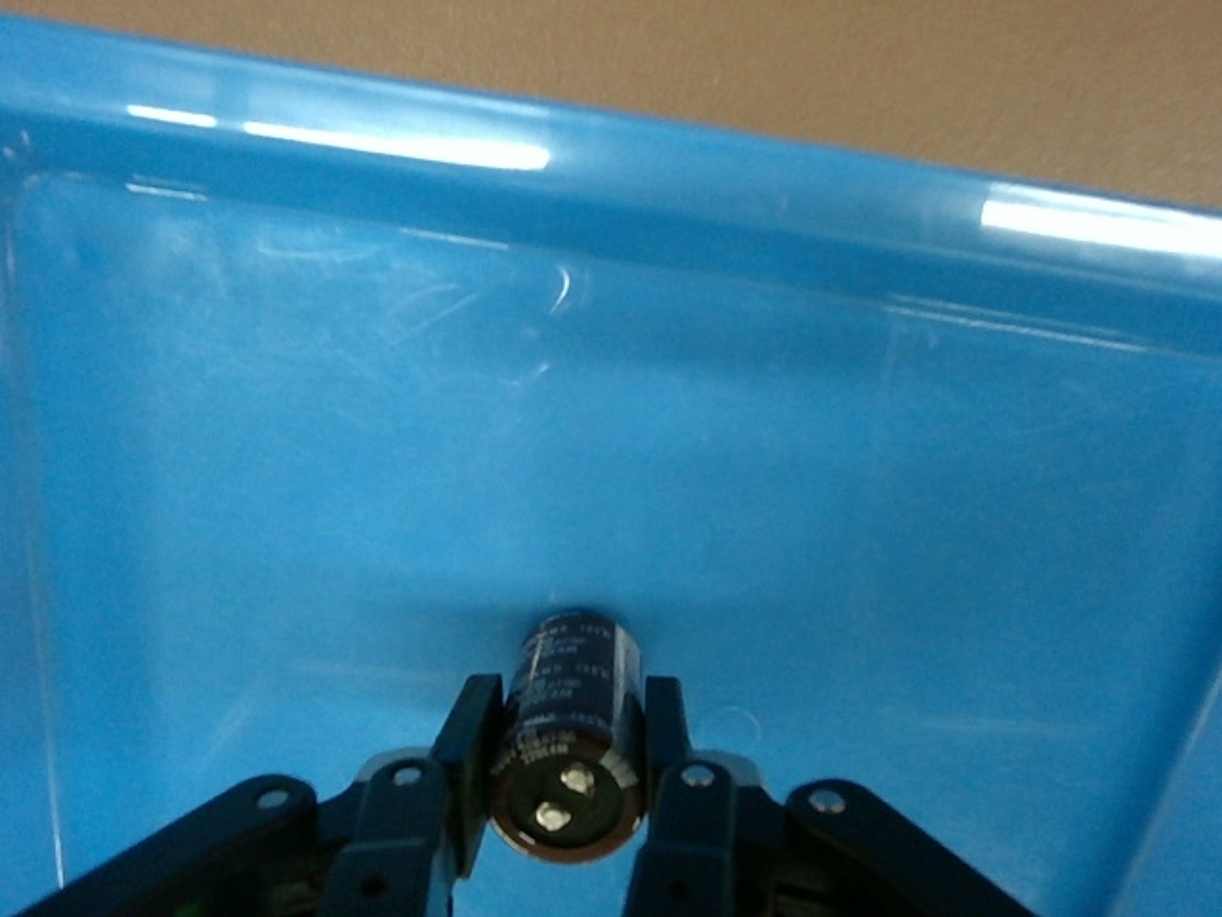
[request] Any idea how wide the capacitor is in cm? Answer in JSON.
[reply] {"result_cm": 2.7}
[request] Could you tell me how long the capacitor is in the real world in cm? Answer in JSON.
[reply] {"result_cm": 5.4}
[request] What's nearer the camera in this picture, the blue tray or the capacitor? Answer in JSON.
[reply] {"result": "capacitor"}
